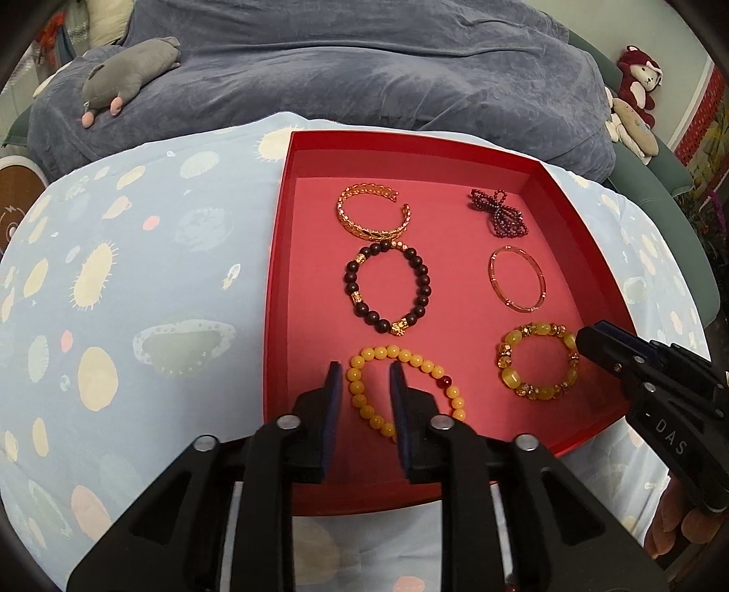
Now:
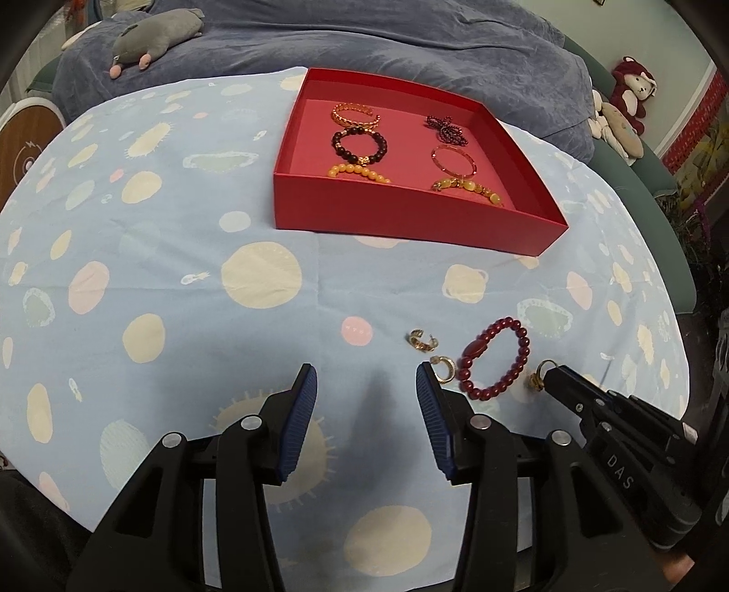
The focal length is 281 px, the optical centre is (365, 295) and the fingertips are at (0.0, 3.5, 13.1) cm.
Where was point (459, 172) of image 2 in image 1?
[527, 302]
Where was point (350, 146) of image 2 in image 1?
[374, 291]
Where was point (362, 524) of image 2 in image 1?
out of view
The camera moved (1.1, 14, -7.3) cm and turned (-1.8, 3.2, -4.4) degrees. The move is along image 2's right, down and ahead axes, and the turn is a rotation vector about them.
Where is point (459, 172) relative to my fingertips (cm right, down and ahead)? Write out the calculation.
Same point in image 1: (527, 302)
Lens distortion: too large to triangulate
Depth ≈ 27.2 cm
Right of the camera ≈ 10.3 cm
Down from the camera ≈ -13.4 cm
From the fingertips = (right, down, depth) - fingertips = (10.3, -13.4, 27.2) - (0.0, 3.5, 13.1) = (10.3, -16.9, 14.1) cm
Would the fingertips close on that exact spot? no
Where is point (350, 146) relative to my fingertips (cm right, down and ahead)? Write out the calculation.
Same point in image 1: (374, 291)
Lens distortion: too large to triangulate
Depth ≈ 25.4 cm
Right of the camera ≈ -1.5 cm
Down from the camera ≈ -15.0 cm
From the fingertips = (right, down, depth) - fingertips = (-1.5, -15.0, 25.4) - (0.0, 3.5, 13.1) = (-1.5, -18.5, 12.3) cm
Would the fingertips close on that exact spot? no
